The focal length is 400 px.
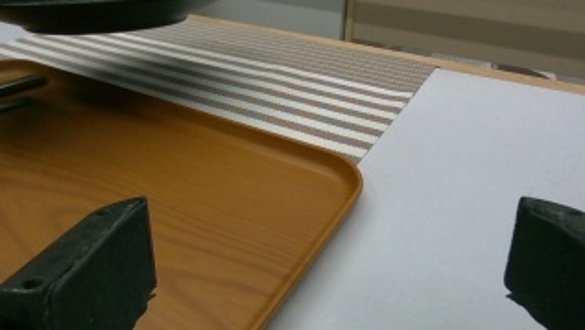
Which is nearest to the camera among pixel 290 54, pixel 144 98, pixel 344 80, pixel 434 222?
pixel 434 222

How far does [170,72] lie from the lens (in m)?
0.394

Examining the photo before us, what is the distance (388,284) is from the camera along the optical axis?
18.2cm

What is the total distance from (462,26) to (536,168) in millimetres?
1242

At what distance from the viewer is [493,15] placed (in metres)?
1.285

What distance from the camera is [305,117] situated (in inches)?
12.68

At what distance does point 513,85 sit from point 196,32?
37.2 cm

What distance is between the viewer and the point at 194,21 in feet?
1.869

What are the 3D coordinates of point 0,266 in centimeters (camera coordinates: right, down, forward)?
(-13.4, 4.7, 18.0)

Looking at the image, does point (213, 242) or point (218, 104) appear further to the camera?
point (218, 104)

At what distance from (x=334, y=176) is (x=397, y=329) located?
0.106 metres

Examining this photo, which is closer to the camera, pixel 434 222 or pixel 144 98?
pixel 434 222

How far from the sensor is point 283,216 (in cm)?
21.6

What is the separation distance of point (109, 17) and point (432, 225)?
0.822 feet

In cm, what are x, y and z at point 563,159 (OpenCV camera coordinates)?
(18.8, -0.4, 27.7)

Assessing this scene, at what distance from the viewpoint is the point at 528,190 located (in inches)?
9.69

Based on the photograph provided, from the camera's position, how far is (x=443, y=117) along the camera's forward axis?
0.328m
